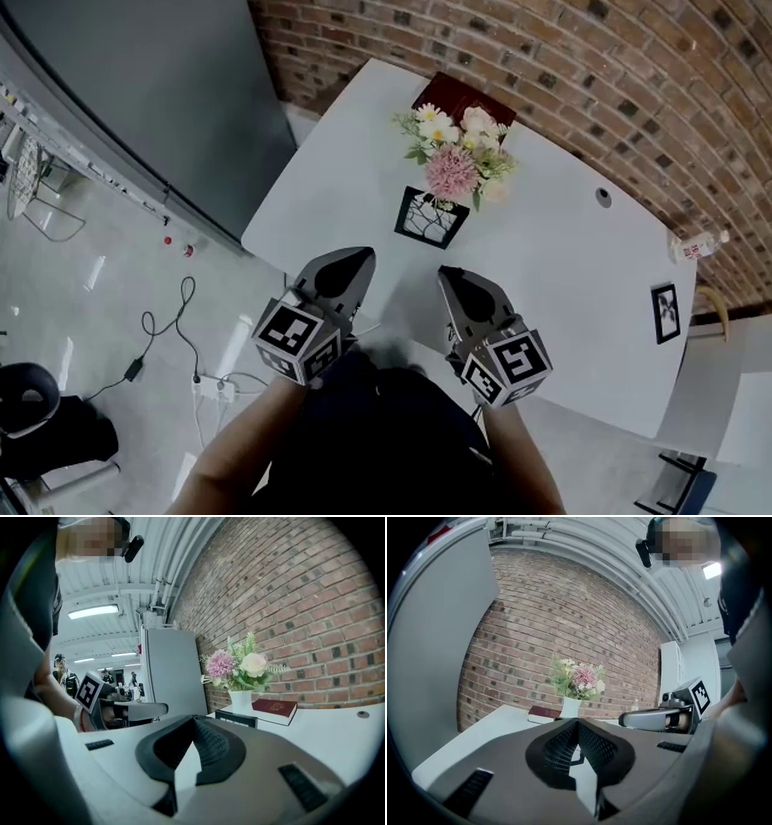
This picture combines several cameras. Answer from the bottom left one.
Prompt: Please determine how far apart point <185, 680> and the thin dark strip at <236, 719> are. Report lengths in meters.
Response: 0.697 m

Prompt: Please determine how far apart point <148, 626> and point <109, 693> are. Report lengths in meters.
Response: 2.642 m

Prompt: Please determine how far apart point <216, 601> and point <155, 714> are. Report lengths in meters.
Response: 0.910 m

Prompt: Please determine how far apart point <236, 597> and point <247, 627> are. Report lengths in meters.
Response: 0.245 m

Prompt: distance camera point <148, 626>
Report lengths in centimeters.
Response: 226.2 cm

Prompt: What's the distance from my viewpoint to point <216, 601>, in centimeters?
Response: 69.3 cm

